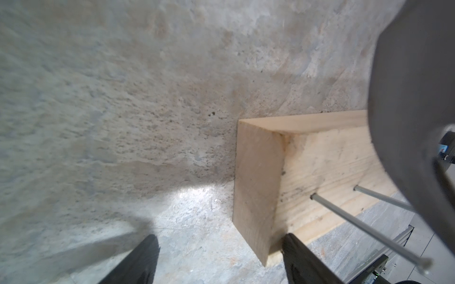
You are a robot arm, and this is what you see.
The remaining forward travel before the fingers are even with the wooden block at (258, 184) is 0.01 meters.
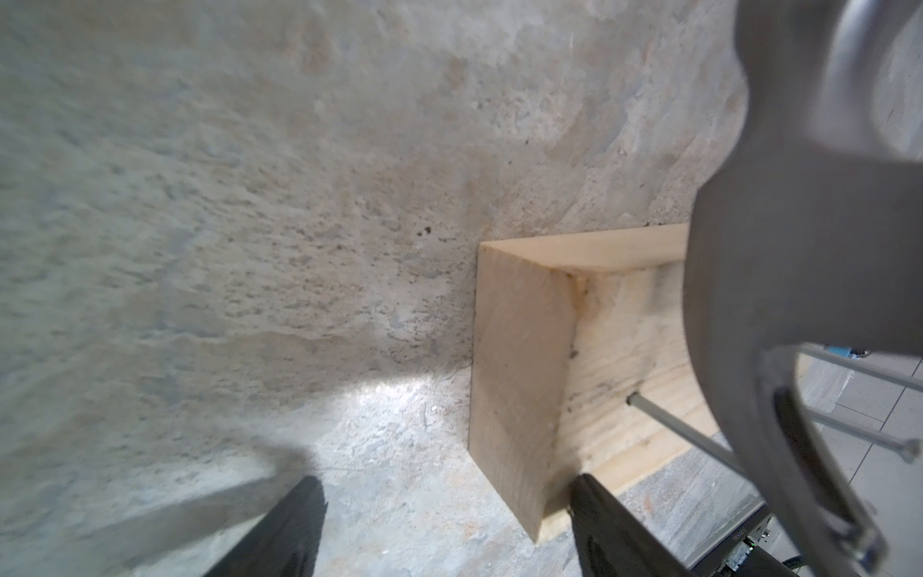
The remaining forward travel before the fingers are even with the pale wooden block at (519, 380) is 0.01 meters.
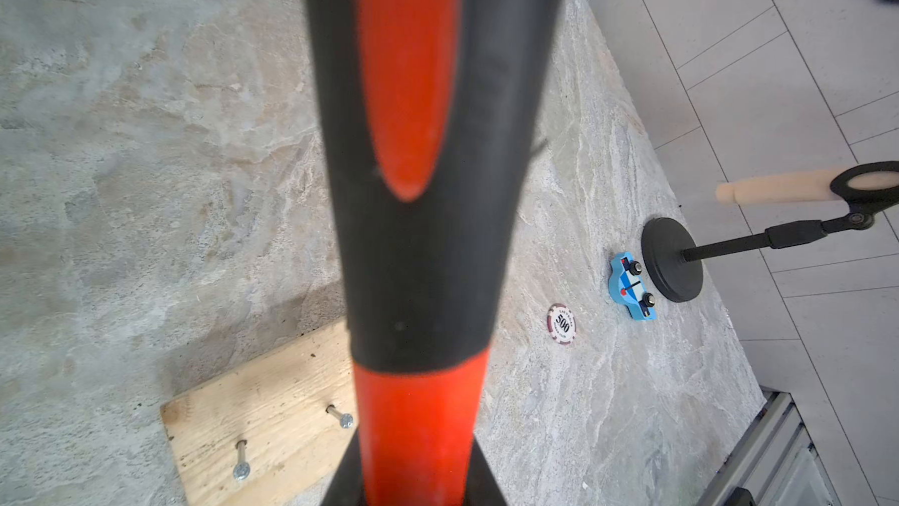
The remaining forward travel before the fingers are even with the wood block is 0.07 meters.
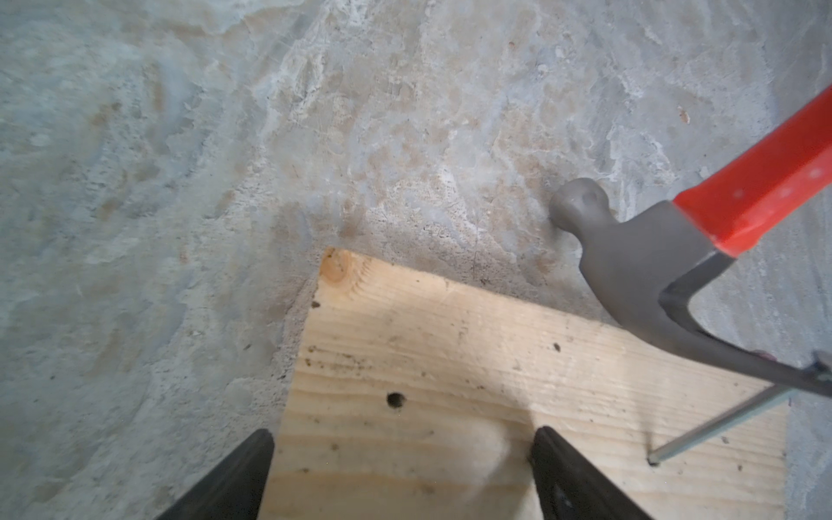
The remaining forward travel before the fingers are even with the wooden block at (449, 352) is 0.01 meters.
